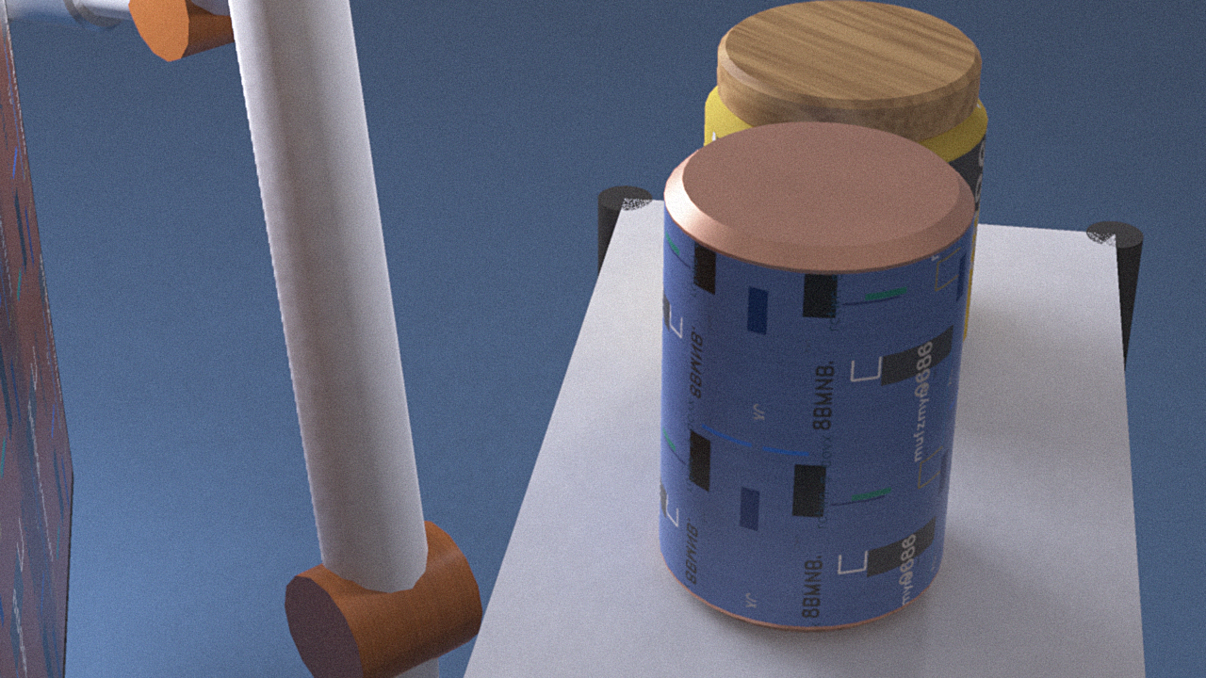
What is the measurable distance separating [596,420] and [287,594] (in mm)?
404

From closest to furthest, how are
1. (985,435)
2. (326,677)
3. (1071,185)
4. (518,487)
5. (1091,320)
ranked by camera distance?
(985,435) → (1091,320) → (326,677) → (518,487) → (1071,185)

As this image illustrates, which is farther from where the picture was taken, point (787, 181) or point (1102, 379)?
point (1102, 379)

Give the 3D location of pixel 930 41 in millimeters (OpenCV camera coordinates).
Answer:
(94, -85, 651)

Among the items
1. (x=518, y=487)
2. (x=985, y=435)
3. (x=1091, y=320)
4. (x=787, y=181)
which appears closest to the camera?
(x=787, y=181)

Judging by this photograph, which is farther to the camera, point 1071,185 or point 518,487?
point 1071,185

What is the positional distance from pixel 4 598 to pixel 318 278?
0.19 meters

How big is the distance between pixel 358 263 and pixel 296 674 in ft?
1.24

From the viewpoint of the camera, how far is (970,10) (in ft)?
6.73

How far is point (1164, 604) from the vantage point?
1.29 meters

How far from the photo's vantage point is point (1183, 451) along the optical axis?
1430 mm

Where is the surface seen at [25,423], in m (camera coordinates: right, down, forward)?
(-0.244, 0.036, 0.956)

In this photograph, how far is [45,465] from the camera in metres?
1.02

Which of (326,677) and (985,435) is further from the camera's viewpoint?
(326,677)

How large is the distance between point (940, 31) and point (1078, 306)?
4.24 inches

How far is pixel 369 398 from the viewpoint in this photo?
960 millimetres

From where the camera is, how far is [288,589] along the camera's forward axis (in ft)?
3.34

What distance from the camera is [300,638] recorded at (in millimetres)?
1026

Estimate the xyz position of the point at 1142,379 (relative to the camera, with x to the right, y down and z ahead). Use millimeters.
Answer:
(358, 27, 1505)

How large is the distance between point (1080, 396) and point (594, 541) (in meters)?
0.16

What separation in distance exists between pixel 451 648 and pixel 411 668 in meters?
0.02

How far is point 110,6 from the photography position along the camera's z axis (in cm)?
113.6

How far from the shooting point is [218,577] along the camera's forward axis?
131.6cm
